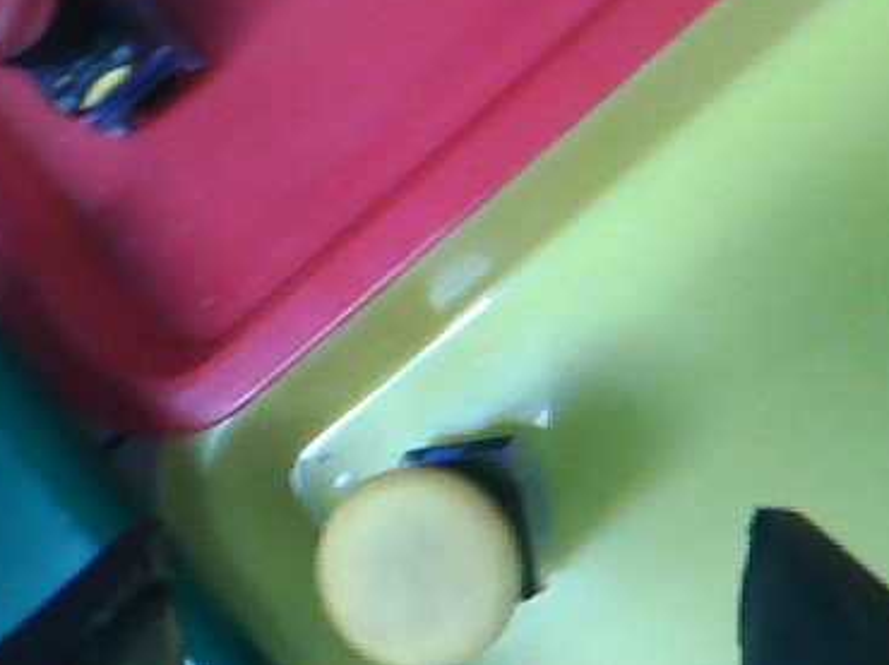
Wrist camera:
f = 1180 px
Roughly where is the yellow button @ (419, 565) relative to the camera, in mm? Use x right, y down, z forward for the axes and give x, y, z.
(-7, 51, 217)
